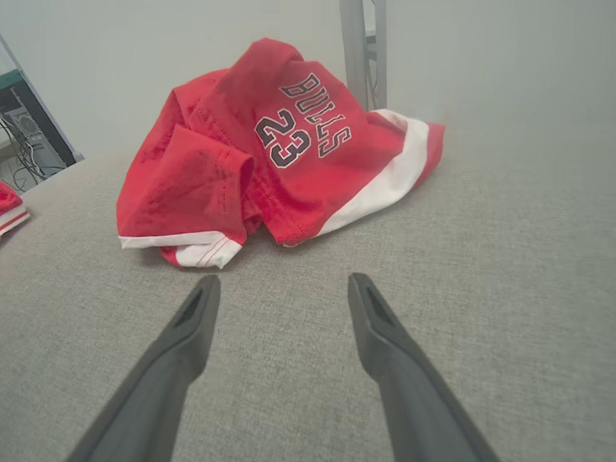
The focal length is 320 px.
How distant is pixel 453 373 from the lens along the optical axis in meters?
0.142

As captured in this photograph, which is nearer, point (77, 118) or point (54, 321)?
point (54, 321)

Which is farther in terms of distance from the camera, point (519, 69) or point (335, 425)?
point (519, 69)

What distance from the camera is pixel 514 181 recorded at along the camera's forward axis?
0.247 m

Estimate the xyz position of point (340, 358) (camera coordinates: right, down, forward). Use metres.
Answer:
(0.015, 0.061, 0.155)

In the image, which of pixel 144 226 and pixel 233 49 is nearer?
pixel 144 226

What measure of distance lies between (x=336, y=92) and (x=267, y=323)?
0.512 ft

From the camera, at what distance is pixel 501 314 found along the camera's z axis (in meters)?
0.161

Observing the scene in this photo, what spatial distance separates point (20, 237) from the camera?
307 millimetres

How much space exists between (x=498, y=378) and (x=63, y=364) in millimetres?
234

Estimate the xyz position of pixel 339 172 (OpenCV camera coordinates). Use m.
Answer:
(0.021, -0.040, 0.220)

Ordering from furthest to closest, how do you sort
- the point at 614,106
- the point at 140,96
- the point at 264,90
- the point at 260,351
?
1. the point at 140,96
2. the point at 614,106
3. the point at 264,90
4. the point at 260,351

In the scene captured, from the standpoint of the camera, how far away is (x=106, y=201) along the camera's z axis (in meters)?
0.331

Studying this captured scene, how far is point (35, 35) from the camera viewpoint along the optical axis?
723 millimetres

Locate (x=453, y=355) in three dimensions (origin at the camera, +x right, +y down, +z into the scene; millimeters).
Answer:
(65, 56, 149)

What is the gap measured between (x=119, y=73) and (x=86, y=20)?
0.126 m

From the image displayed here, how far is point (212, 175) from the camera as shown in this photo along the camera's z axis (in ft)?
0.599

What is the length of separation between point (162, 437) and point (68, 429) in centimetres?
14.7

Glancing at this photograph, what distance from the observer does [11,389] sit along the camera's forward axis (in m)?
0.172

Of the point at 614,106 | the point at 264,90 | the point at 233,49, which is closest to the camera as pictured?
the point at 264,90

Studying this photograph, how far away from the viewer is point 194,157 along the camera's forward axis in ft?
0.594

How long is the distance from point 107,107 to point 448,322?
98.0 centimetres

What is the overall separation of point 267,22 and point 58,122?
786mm
